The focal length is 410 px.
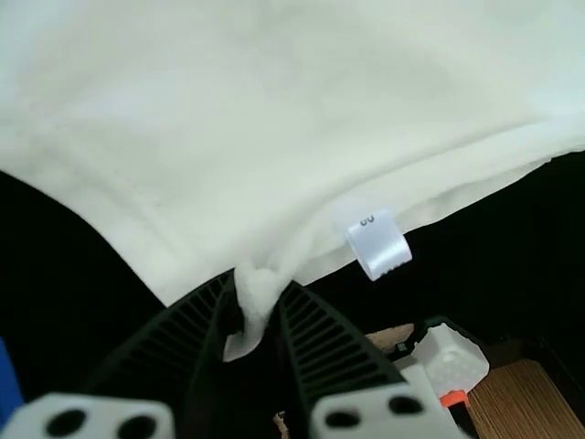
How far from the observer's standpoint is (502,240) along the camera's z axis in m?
0.181

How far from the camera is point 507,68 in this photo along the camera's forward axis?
0.491ft

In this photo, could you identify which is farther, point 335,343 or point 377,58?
point 377,58

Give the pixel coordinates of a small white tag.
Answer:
[375,245]

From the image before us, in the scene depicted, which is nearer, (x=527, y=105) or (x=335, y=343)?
(x=335, y=343)

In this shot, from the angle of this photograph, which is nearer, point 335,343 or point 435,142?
point 335,343

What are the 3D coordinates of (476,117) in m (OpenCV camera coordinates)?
(0.070, -0.035, 0.150)

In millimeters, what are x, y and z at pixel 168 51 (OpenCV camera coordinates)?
(-37, -52, 134)

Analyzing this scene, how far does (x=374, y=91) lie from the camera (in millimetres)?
149

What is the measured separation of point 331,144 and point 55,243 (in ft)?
0.356

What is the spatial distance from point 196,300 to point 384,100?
0.095m

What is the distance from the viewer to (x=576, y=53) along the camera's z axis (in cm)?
15.0

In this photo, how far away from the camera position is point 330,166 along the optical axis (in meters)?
0.150

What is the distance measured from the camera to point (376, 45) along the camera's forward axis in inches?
5.76

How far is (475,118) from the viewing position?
150 millimetres

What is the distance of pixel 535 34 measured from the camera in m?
0.150
